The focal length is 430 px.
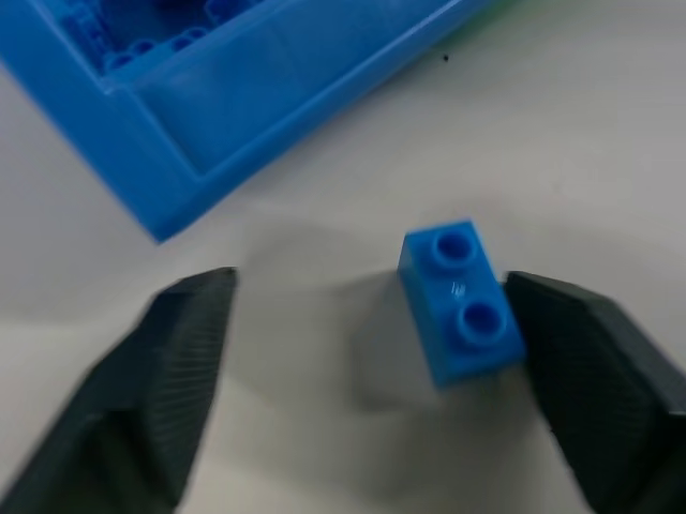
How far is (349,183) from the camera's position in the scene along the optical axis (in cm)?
12.3

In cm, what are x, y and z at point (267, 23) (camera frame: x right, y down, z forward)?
(-1.5, -4.8, 8.5)

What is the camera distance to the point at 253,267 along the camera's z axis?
11.3cm

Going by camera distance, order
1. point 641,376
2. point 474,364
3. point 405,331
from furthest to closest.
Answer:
point 405,331 → point 474,364 → point 641,376

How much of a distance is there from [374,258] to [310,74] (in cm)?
4.8

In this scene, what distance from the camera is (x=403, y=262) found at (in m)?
0.104

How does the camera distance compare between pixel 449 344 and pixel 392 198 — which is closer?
pixel 449 344

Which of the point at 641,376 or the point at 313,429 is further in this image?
the point at 313,429

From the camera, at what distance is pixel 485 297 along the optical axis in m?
0.088

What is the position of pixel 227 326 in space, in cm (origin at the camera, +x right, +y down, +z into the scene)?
(-2.6, 1.6, 9.7)

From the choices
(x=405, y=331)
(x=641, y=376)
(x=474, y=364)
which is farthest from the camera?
(x=405, y=331)

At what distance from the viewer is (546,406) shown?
0.082m

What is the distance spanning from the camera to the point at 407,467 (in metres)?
0.089

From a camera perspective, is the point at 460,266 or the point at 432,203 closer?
the point at 460,266

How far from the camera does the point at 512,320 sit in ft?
0.284

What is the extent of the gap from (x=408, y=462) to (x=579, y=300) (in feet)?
0.158

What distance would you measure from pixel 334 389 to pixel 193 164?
0.058m

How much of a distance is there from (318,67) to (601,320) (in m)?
0.074

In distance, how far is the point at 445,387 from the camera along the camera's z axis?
0.312 ft

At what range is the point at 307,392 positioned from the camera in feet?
0.319

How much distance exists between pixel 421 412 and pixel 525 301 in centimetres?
3.4

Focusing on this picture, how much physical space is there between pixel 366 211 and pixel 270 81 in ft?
0.148

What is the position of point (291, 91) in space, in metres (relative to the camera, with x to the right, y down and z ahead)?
(-0.011, -0.035, 0.089)
